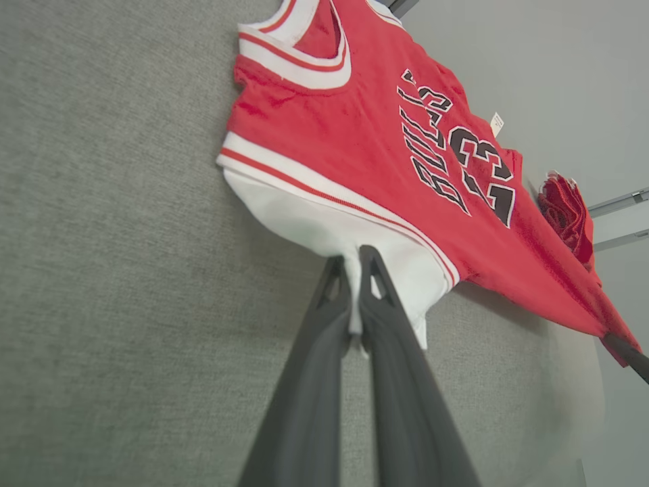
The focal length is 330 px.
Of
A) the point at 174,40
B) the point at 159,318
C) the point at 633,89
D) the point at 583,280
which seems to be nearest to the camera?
the point at 159,318

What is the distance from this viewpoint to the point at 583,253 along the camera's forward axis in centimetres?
44.5

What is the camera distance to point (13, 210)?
4.68 inches

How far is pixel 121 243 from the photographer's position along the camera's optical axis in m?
0.136

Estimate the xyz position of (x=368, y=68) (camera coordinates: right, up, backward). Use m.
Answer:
(0.037, 0.147, -0.269)

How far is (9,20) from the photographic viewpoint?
0.425ft

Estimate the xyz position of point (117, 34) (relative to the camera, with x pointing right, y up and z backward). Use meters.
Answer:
(-0.093, 0.095, -0.153)

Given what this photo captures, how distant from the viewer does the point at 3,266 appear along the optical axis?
114 mm

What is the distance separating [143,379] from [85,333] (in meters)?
0.026

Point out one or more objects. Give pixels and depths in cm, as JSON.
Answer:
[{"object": "jersey", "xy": [351, 134], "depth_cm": 22.2}, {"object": "worktop", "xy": [67, 237], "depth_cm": 12.6}]

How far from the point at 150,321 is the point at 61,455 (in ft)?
0.158

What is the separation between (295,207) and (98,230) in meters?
0.081

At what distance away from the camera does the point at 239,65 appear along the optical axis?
0.600 ft

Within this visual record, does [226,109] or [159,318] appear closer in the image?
[159,318]

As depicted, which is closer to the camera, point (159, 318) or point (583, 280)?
point (159, 318)

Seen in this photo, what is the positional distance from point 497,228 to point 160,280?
281 millimetres

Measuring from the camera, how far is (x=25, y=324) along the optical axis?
4.52 inches

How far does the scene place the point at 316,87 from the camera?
0.211 meters
